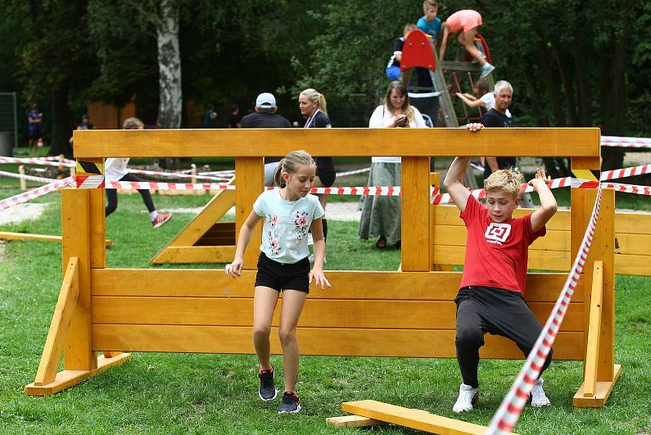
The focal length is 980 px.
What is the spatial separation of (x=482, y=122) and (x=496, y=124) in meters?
0.14

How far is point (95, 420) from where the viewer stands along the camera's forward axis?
5.11 m

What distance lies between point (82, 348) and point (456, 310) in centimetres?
230

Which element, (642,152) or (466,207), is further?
(642,152)

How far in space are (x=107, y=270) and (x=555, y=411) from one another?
279 cm

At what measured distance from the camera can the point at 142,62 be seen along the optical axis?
33.8 metres

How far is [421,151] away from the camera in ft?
18.7

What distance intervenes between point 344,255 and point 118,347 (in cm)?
550

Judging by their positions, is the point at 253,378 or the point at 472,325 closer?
the point at 472,325

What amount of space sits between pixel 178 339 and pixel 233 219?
28.0 ft

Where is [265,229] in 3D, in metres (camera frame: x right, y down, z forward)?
(-0.34, 0.07, 5.58)

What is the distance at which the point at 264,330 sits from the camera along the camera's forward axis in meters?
5.43

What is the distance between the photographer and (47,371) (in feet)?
18.5

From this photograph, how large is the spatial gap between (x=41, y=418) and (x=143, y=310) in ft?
3.43

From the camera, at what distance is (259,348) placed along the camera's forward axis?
18.0 ft

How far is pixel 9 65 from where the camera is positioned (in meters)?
47.9

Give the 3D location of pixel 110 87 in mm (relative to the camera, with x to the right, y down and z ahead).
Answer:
(-7308, -4435, 33339)

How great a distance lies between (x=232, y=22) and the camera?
28.6 metres

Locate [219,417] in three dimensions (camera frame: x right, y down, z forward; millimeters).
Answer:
(-569, 1077, 5278)

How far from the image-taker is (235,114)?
35.4m

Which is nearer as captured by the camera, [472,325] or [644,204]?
[472,325]

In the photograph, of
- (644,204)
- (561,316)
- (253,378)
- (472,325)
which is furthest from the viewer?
(644,204)

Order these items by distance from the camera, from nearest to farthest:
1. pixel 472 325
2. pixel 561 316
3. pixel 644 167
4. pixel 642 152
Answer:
pixel 561 316 → pixel 472 325 → pixel 644 167 → pixel 642 152
